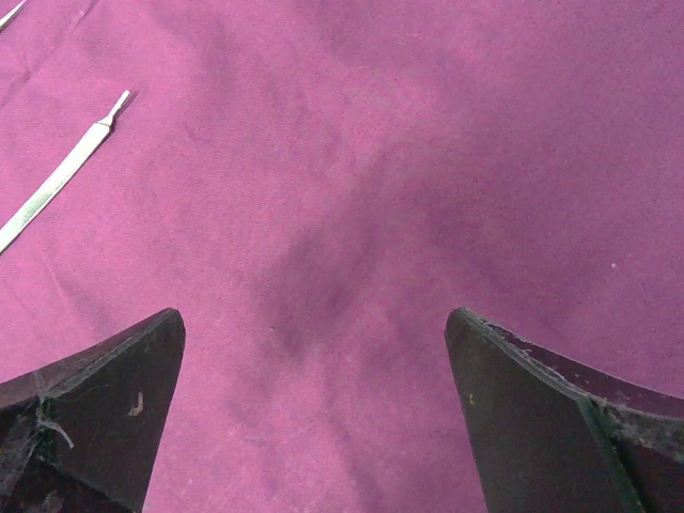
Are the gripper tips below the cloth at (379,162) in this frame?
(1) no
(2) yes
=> 2
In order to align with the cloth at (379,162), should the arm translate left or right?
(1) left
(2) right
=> 2
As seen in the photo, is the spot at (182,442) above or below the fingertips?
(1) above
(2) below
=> 2
